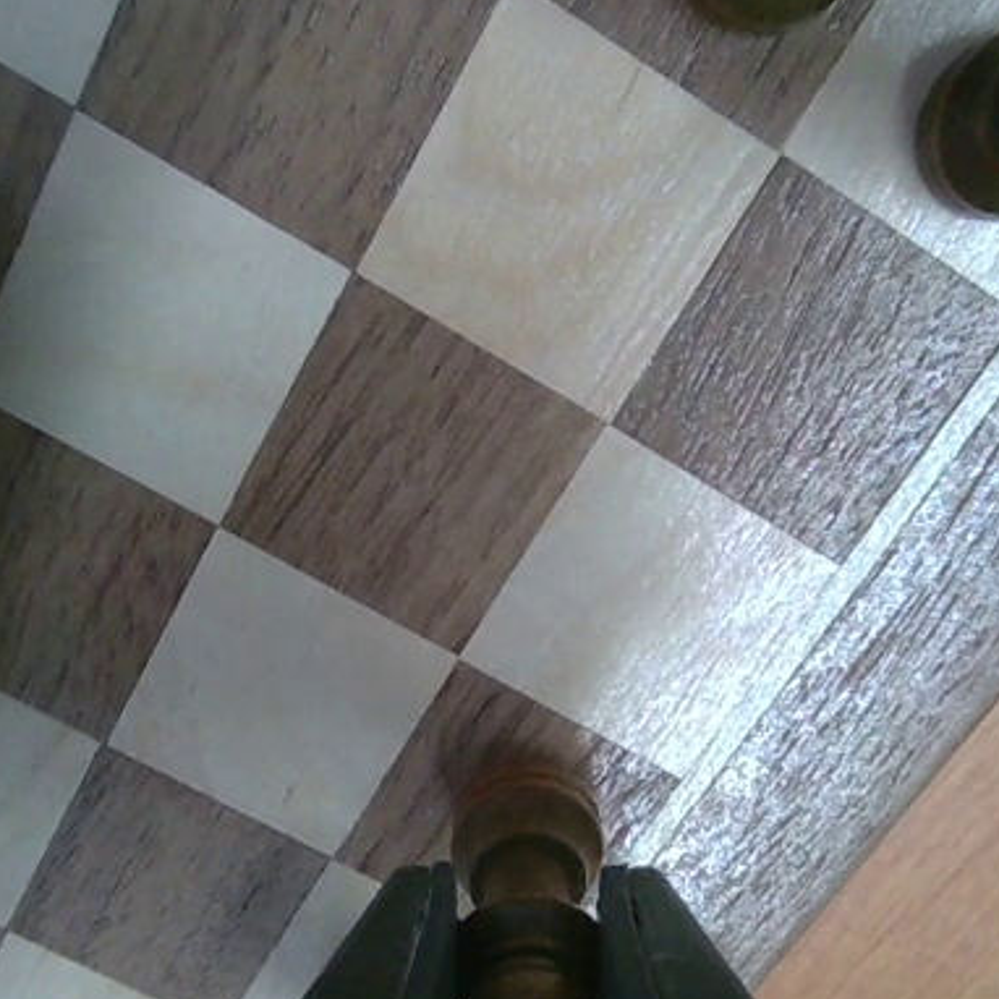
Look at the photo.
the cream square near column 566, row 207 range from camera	10 centimeters.
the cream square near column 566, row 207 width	3 centimeters.
